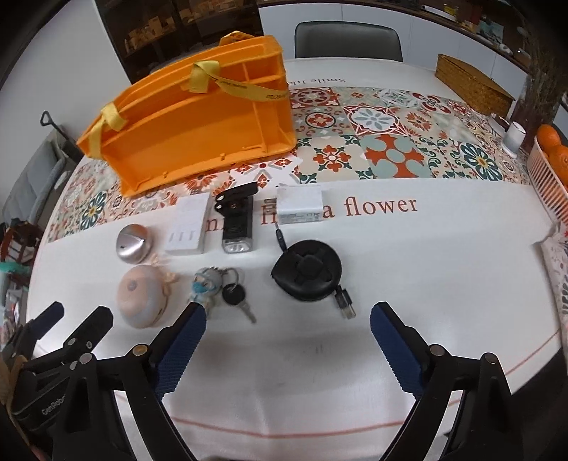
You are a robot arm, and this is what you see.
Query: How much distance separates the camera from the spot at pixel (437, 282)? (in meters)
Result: 0.180 meters.
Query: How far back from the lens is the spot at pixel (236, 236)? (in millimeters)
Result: 208 millimeters.
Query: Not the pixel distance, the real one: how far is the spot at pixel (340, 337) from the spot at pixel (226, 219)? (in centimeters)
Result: 15.9 centimeters.
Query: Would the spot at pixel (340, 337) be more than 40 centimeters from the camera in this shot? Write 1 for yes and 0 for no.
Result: 0
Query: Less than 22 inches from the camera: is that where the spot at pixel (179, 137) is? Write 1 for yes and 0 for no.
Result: 1
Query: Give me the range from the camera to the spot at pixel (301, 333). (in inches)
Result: 7.0 inches.
